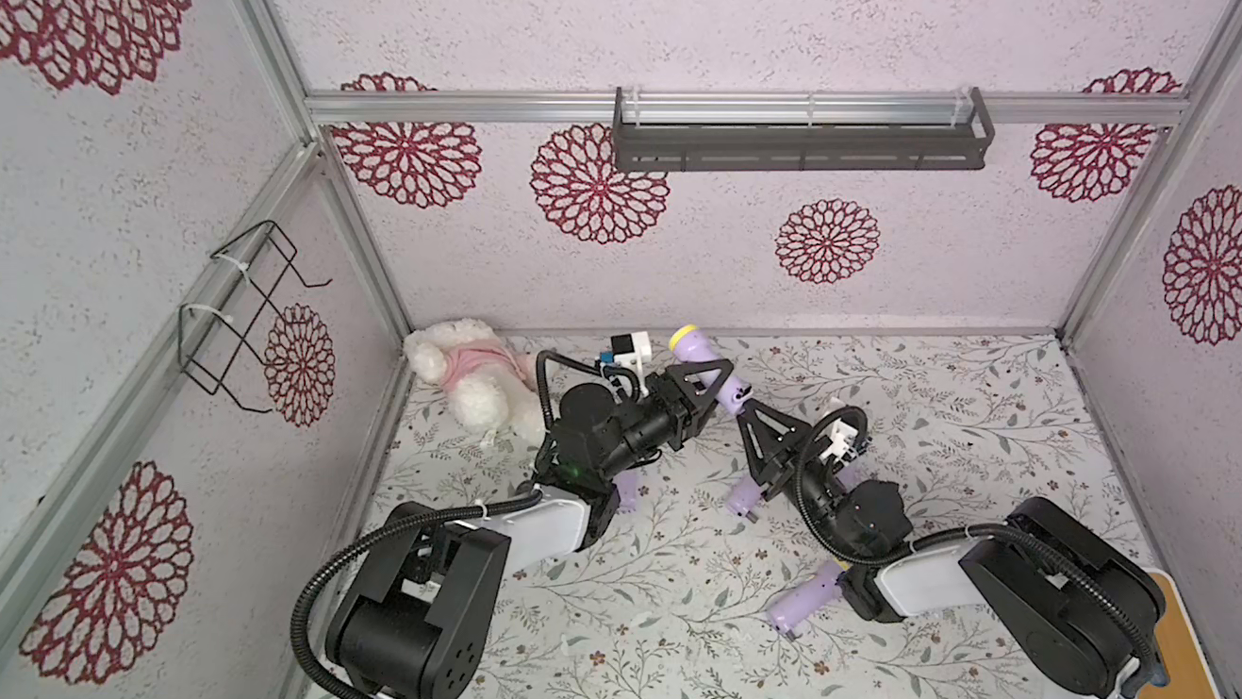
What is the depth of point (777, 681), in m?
0.858
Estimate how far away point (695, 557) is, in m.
0.965
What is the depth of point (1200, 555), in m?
0.955
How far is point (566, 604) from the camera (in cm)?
92.0
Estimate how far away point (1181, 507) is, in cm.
101.2
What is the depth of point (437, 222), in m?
1.100
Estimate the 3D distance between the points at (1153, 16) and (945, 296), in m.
0.483
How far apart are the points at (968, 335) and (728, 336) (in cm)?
42.1
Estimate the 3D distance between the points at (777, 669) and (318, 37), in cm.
97.9
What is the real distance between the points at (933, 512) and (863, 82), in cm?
60.3
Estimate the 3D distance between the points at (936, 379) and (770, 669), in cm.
57.0
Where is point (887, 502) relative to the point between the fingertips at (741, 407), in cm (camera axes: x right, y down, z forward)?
14.1, 9.5, -11.9
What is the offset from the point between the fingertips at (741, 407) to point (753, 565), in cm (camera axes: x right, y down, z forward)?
2.2, 21.8, 13.7
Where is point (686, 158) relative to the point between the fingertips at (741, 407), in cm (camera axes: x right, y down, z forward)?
-6.8, -31.5, 6.4
